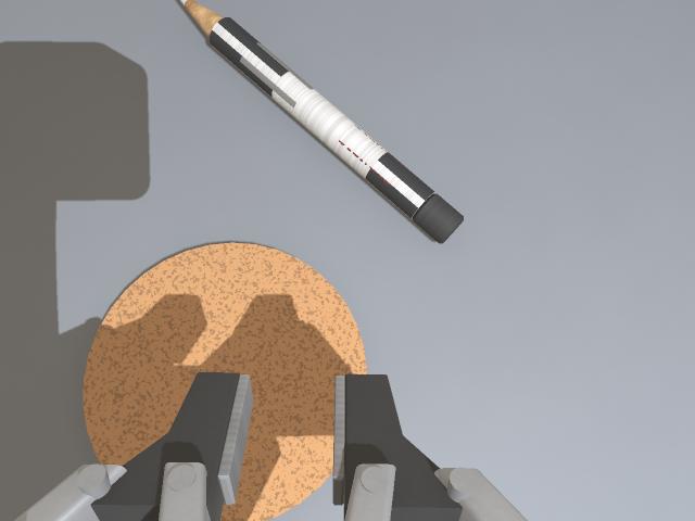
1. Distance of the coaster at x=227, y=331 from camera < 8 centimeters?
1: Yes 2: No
2
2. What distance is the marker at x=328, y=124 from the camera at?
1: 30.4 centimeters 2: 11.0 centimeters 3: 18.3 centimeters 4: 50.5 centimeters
3
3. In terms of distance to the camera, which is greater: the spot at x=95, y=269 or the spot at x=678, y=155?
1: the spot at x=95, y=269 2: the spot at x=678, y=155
2
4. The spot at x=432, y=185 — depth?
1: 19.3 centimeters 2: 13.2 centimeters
1
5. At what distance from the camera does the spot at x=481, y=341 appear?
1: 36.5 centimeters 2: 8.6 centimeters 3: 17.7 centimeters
3
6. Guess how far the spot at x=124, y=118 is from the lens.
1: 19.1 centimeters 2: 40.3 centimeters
1
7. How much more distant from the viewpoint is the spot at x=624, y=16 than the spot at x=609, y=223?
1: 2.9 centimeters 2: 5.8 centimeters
1
